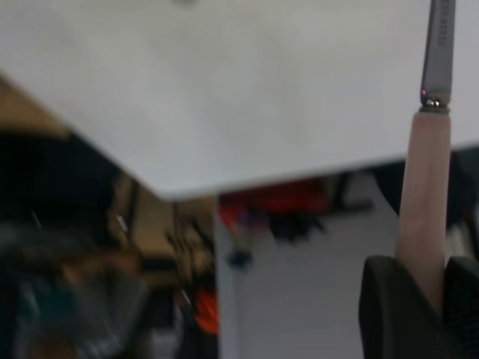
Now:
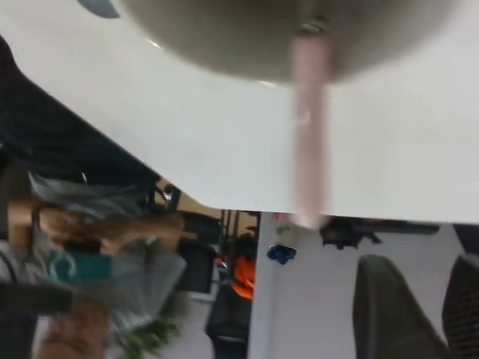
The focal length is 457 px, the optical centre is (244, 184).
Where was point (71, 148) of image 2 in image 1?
[18, 187]
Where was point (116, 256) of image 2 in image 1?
[78, 292]
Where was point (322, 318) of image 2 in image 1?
[288, 310]
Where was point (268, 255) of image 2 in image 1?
[227, 263]
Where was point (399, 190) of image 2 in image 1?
[321, 130]
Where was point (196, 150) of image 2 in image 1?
[147, 120]
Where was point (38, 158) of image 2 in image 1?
out of view
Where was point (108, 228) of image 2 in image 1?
[66, 261]
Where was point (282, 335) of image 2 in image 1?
[254, 336]
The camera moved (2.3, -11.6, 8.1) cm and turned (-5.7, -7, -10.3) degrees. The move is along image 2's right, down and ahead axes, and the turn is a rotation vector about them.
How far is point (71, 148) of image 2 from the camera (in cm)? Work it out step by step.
Match in image 1: (18, 187)
Lens distortion: small
Without the rotation = (18, 187) rotated by (5.7, 7, 10.3) degrees = (89, 109)
Parallax in y = 109 - 148 = -39 px
Pixels from centre = 109 - 184 = -75 px
Depth = (focal length * move down - pixels from centre * move ahead) / parallax = (457 * (-11.6) - (-75) * 8.1) / (-39) = (-5301.2 - (-607.5)) / (-39) = -4693.7 / (-39) = 120.4 cm
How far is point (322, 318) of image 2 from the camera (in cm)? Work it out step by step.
Match in image 1: (288, 310)
Lens distortion: small
Without the rotation = (288, 310) rotated by (5.7, 7, 10.3) degrees = (324, 275)
Parallax in y = 275 - 318 = -43 px
Pixels from centre = 275 - 184 = 91 px
Depth = (focal length * move down - pixels from centre * move ahead) / parallax = (457 * (-11.6) - 91 * 8.1) / (-43) = (-5301.2 - 737.1) / (-43) = -6038.3 / (-43) = 140.4 cm
